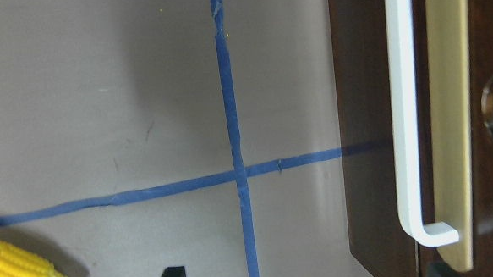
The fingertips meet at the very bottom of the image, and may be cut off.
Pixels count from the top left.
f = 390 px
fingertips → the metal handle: 10.7 cm
